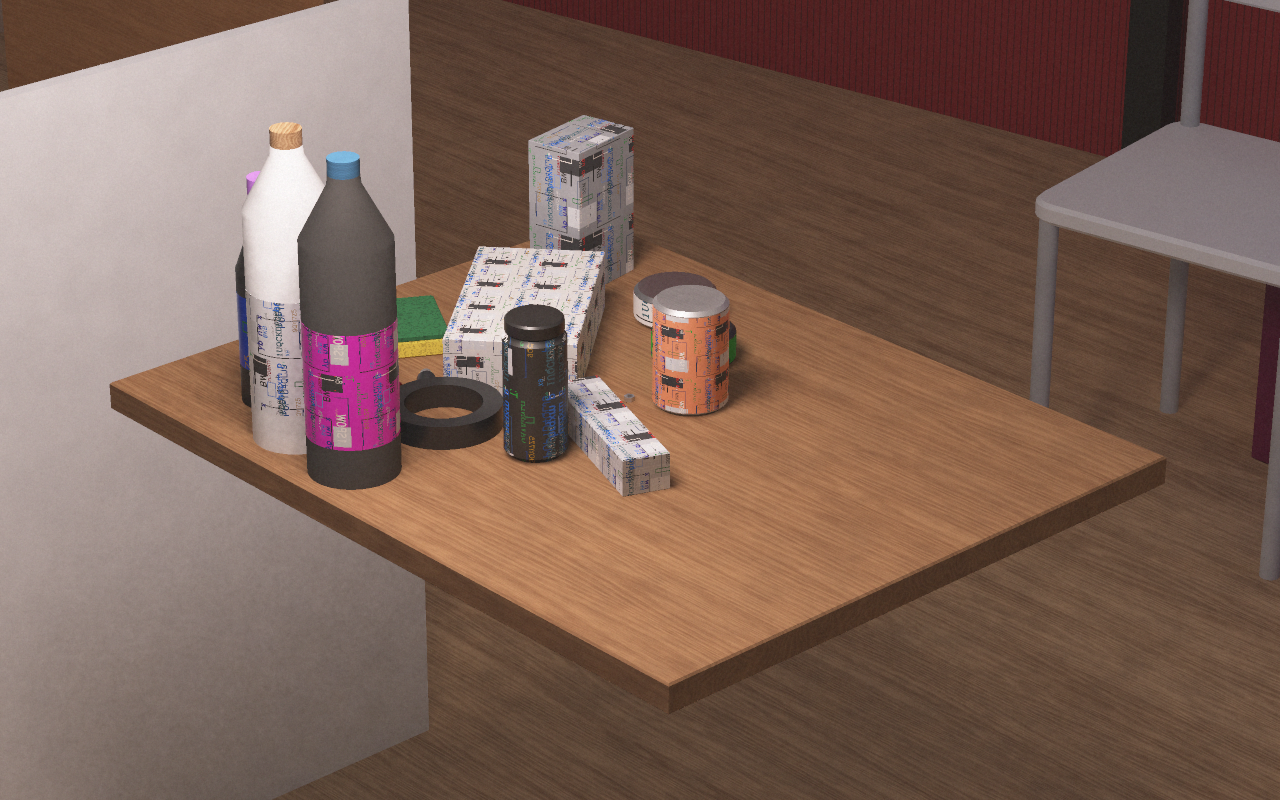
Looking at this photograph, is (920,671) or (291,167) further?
(920,671)

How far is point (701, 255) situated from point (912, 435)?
2492mm

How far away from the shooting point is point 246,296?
126.28 inches

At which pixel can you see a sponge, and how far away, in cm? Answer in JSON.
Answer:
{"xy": [419, 327], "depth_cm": 345.1}

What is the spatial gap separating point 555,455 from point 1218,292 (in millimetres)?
2610

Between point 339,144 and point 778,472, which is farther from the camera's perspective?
point 339,144

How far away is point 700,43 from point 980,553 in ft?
12.099

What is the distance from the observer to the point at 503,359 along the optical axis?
319.7 centimetres

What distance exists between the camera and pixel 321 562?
412.4 centimetres

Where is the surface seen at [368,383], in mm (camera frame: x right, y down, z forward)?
(-247, -15, 3134)

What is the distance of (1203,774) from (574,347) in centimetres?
130.2

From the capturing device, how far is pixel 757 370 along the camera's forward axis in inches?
134.51

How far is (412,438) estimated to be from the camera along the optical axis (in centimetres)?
325.4

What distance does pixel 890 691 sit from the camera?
443.4 cm

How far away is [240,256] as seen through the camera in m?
3.285

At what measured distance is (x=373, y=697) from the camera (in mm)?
4258

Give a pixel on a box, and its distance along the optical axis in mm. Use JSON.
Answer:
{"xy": [615, 438], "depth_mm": 3189}

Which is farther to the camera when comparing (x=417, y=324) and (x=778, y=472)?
(x=417, y=324)

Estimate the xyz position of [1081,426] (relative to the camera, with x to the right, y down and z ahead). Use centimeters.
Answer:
(42.3, 2.5, 330.0)
